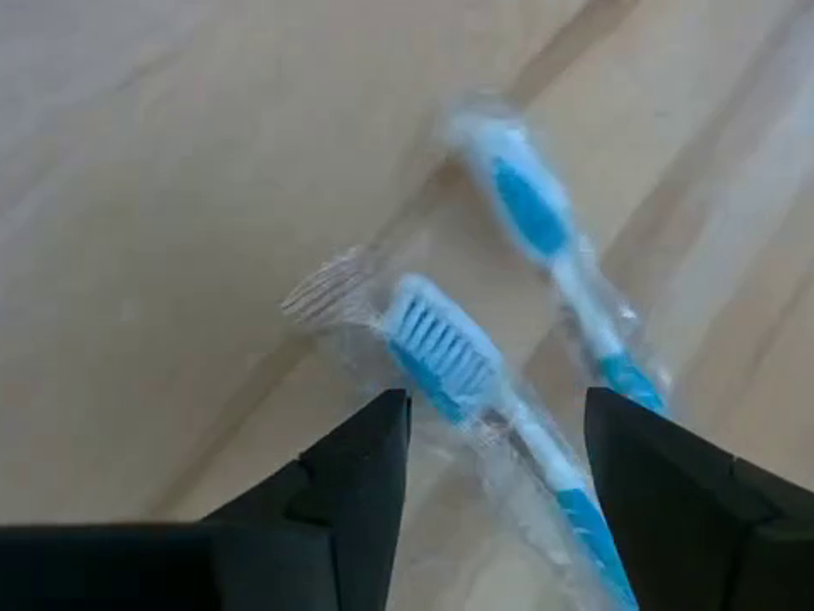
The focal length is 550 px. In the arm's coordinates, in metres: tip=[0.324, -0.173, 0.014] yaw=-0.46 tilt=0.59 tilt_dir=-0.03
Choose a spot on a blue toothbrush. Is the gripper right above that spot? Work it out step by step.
Blue toothbrush: at (446, 355)
Going straight down, the gripper lands at: (475, 399)
Offset right in the image: about -0.007 m
Offset up in the image: about 0.010 m
Image right, in the arm's axes = (cos(yaw), sin(yaw)) = (cos(-0.46), sin(-0.46)) = (0.896, -0.444)
Image up, in the arm's axes = (-sin(yaw), cos(yaw)) = (0.444, 0.896)
Move = offset right * image right + offset up * image up = -0.007 * (0.896, -0.444) + 0.010 * (0.444, 0.896) = (-0.002, 0.012) m
Goal = tip + move = (0.324, -0.173) + (-0.002, 0.012) = (0.322, -0.161) m
Length of the move = sqrt((-0.002)^2 + 0.012^2) = 0.012 m
Lined up (within 0.02 m)? 0.012 < 0.02, so yes
